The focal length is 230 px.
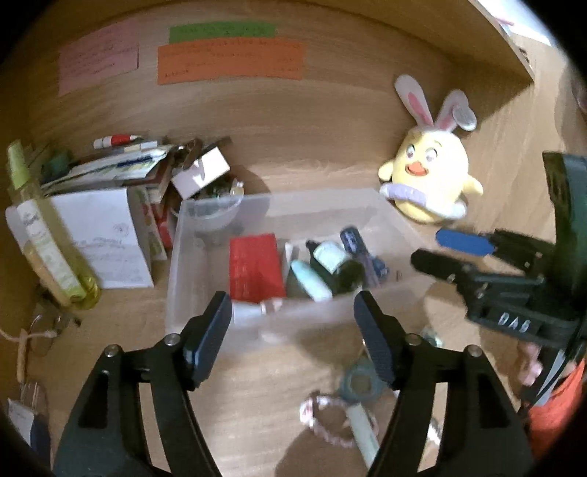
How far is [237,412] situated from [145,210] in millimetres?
233

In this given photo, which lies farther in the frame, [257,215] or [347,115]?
[347,115]

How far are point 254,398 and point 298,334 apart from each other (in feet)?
0.241

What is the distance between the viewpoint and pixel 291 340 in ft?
0.646

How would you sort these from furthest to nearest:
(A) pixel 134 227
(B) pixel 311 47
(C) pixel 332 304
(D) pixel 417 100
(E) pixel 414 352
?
1. (D) pixel 417 100
2. (B) pixel 311 47
3. (A) pixel 134 227
4. (C) pixel 332 304
5. (E) pixel 414 352

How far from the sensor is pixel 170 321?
129 millimetres

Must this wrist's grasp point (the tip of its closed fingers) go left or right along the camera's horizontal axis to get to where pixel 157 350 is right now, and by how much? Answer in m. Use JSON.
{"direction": "left", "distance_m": 0.048}

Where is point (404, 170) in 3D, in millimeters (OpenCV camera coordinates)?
(197, -120, 354)

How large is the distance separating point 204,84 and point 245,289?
274 mm

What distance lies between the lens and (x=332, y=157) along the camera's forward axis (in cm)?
38.8

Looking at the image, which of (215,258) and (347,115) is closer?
(215,258)

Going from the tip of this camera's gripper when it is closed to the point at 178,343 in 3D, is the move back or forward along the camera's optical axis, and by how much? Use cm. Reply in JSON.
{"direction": "back", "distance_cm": 6.2}

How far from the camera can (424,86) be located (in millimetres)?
324

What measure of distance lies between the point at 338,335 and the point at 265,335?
84mm

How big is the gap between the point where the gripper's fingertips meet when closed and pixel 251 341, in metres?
0.073

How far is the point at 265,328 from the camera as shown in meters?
0.157

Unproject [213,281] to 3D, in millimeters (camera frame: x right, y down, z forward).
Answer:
(-94, 52, 252)

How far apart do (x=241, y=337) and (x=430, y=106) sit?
0.532 m

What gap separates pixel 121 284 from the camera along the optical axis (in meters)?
0.224

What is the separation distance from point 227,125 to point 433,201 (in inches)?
13.22

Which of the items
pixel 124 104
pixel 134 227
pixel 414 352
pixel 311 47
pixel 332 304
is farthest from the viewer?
pixel 311 47

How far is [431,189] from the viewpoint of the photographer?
0.314 m

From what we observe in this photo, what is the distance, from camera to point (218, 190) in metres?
0.290

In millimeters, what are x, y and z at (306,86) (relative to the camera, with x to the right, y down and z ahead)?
(20, -231, 290)

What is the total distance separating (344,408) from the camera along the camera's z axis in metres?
0.155

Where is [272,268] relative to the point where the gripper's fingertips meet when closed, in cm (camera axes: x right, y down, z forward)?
(-2.1, -0.3, 10.3)
